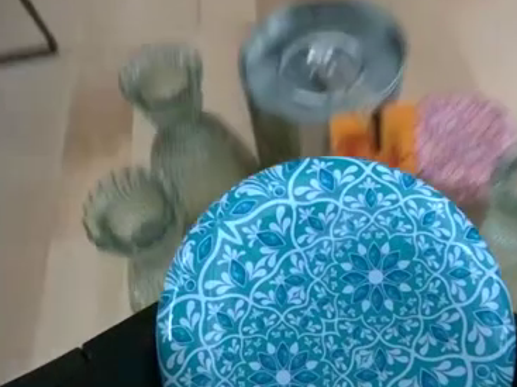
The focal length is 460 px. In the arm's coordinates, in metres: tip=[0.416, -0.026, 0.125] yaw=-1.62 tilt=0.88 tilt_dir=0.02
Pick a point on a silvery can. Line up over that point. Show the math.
Silvery can: pixel (321, 62)
Spot straight below the gripper: (322, 313)
Offset right in the image ≈ 0.006 m
Offset up in the image ≈ 0.131 m
Image right, in the arm's axes = (cos(yaw), sin(yaw)) = (cos(-1.62), sin(-1.62)) = (-0.049, -0.999)
Image up, in the arm's axes = (-sin(yaw), cos(yaw)) = (0.999, -0.049)
Move = offset right × image right + offset up × image up = 0.006 × (-0.049, -0.999) + 0.131 × (0.999, -0.049) = (0.131, -0.012) m
Target = tip + move = (0.416, -0.026) + (0.131, -0.012) = (0.547, -0.038) m
Length of the move = √(0.131² + (-0.012)²) = 0.132 m
Lined up before moving (within 0.02 m)? 0.132 ≥ 0.02, so no
